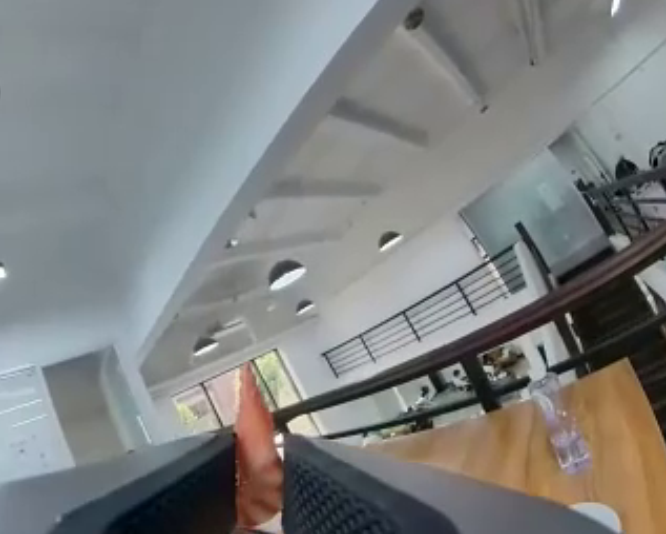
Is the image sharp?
No, the image is somewhat soft and blurry, especially in the background.
From the camera, how far is the thin orange shrimp at pixel (255,434)? Report lengths in m. Return JSON.
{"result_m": 0.10}
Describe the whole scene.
The camera looks up at a tilt into a white, high-ceilinged room with dome-shaped hanging lamps, dark railings and a staircase. In the foreground, grey and black gripper jaws hold a pointed orange-red object. A wooden tabletop with a clear container on it is at the lower right, and windows show greenery outside.
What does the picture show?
A dark gripper holds a pointed orange-red object in a bright, tilted view of a two-level indoor space.
